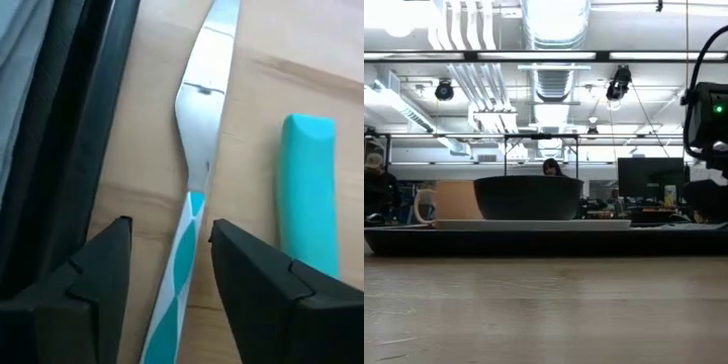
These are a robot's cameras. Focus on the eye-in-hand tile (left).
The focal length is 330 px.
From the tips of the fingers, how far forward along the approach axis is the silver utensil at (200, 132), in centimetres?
2.8

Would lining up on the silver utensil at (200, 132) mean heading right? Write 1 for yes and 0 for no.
1

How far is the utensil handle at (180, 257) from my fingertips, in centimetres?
0.6

